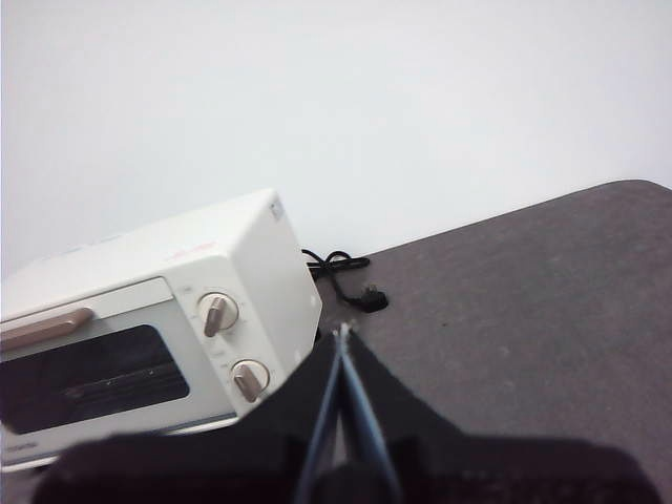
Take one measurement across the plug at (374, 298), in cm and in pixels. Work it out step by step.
Real size ~ 3.6 cm
Endpoints: (363, 310), (381, 291)
Size in pixels = sqrt((381 - 363)**2 + (310 - 291)**2) = 26 px
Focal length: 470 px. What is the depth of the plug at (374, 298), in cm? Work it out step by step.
Depth = focal length * real size / size in pixels = 470 * 3.6 / 26 = 65.1 cm
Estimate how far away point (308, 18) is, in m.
0.700
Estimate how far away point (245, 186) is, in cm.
80.0
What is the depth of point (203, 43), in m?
0.716
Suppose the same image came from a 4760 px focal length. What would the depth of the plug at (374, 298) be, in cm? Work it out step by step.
Depth = focal length * real size / size in pixels = 4760 * 3.6 / 26 = 659.1 cm
